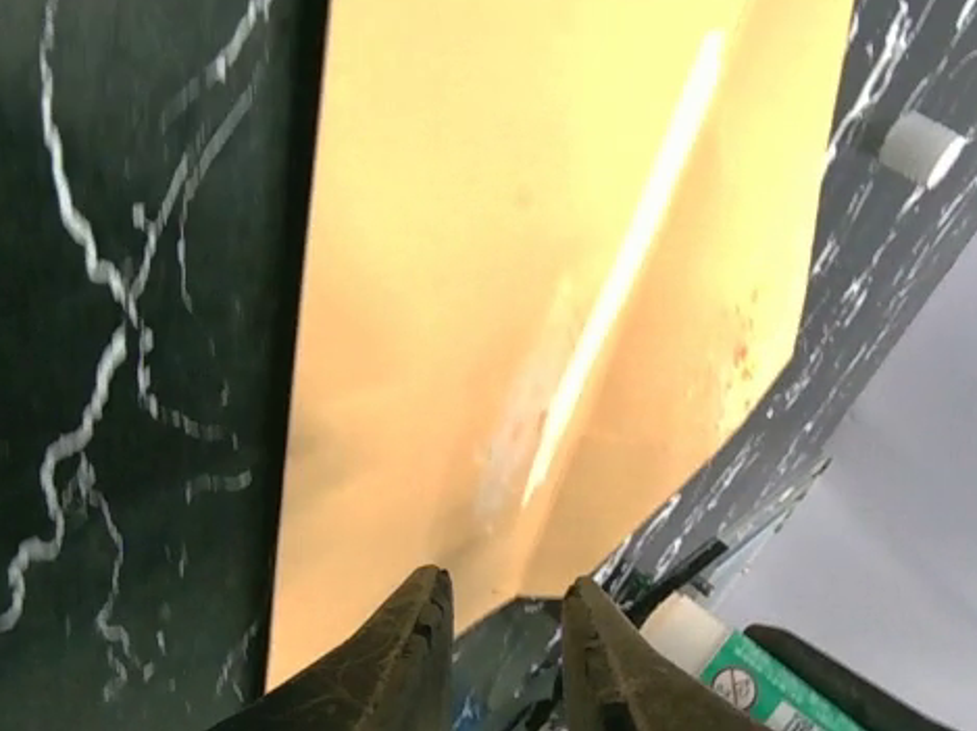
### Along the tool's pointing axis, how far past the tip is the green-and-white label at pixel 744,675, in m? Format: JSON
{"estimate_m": 0.018}

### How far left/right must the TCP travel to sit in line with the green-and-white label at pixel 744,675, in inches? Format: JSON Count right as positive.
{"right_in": 2.2}

